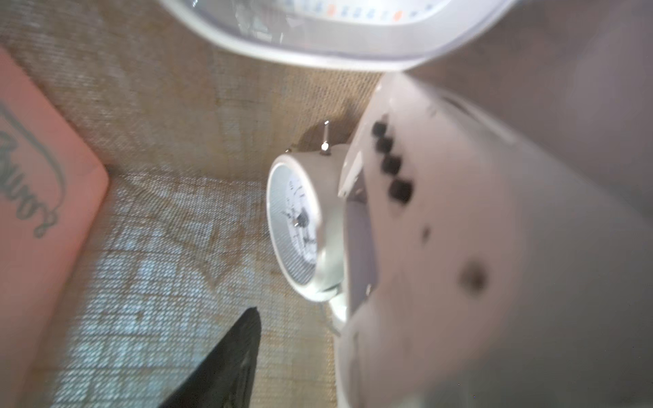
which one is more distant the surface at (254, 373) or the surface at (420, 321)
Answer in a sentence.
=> The surface at (254, 373) lies farther out.
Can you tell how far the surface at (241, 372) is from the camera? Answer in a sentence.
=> I'd say 0.082 meters.
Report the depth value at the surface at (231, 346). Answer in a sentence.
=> It's 0.074 meters away.
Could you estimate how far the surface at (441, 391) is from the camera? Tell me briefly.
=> 0.052 meters.
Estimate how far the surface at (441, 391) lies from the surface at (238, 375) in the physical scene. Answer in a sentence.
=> It comes to 0.066 meters.
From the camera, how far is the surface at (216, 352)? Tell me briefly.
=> Approximately 0.071 meters.
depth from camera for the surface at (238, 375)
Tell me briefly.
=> 0.080 meters.
